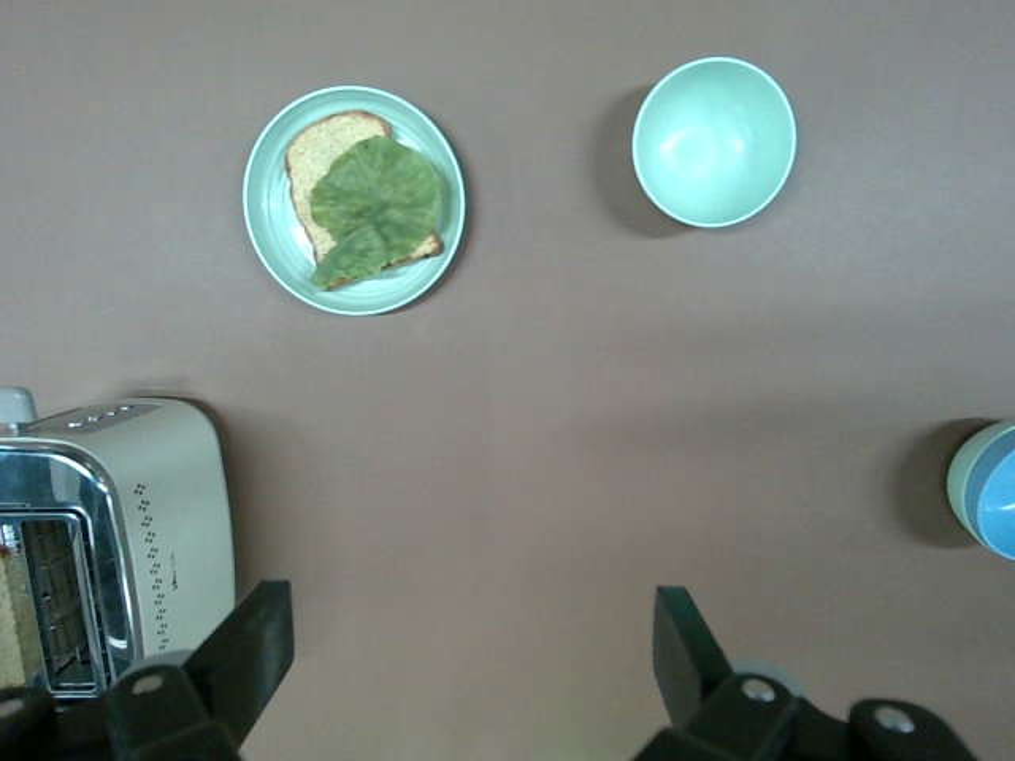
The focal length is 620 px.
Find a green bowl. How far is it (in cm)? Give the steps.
Position in the image: (714, 146)
Edges: (714, 57), (714, 225)
Span in the image = 225 - 57 = 168 px
Actual span ≈ 13.4 cm
Distance = focal length × actual span / span in the image = 620 × 13.4 / 168 = 49.5 cm
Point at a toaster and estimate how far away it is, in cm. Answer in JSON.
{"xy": [118, 579], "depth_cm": 45.2}
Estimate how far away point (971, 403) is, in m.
0.594
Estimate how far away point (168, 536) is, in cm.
50.3
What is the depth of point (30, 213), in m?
0.576
